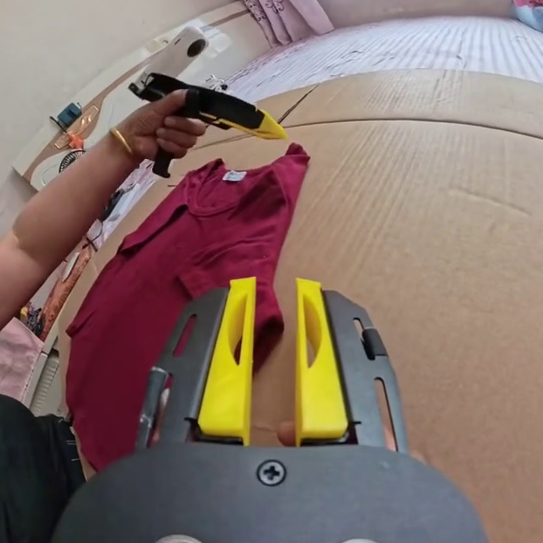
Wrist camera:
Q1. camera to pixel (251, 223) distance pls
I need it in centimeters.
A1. 40.5

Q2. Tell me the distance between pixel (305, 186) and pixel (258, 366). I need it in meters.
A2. 0.306

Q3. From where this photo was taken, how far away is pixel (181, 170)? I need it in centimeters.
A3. 88.8

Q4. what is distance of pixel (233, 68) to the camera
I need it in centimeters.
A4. 196.4

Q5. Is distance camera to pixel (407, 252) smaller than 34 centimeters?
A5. yep

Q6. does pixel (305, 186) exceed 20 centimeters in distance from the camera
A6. yep

